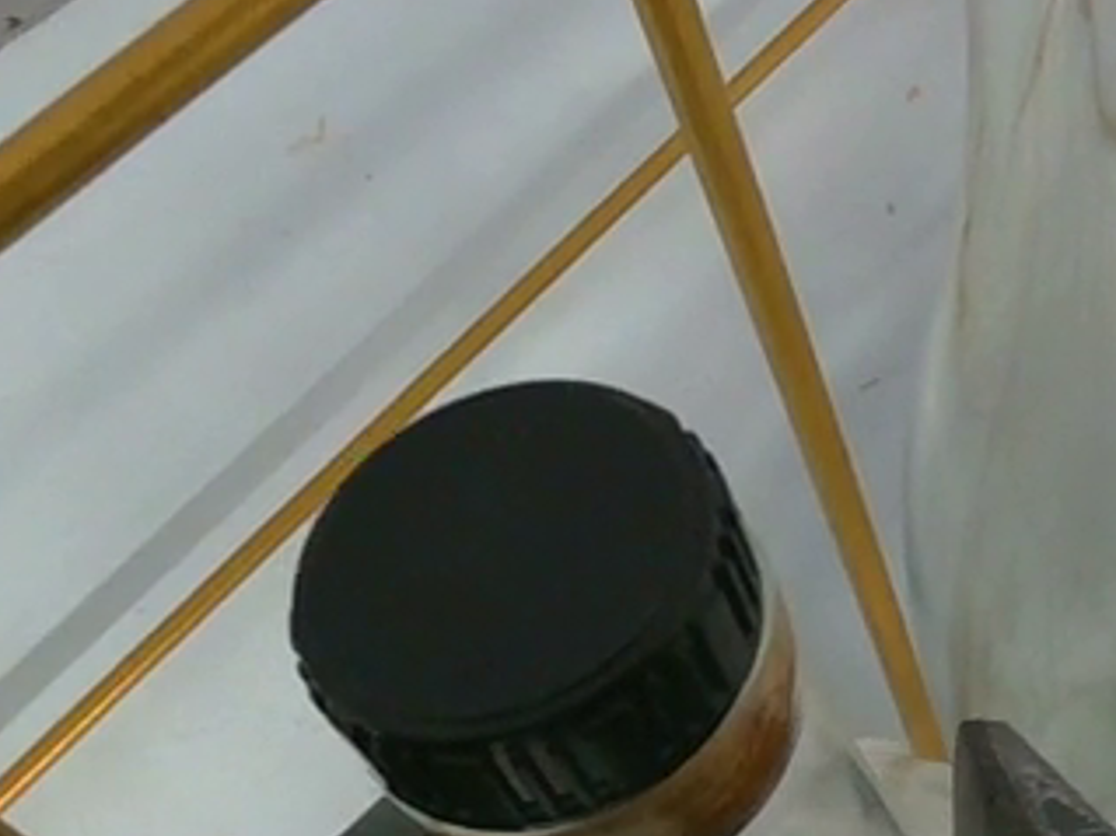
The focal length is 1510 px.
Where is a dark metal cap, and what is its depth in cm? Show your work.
Position in the image: (526, 571)
Edges: (323, 710), (733, 506)
Span in the image = √((733 - 323)² + (710 - 506)²) = 458 px
Real span ≈ 2.7 cm
Depth = focal length · real span / span in the image = 1510 · 2.7 / 458 = 8.9 cm
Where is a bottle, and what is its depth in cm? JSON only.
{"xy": [547, 662], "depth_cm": 8.5}
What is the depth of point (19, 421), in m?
0.282
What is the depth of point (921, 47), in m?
0.349
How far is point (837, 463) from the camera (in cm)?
17.8
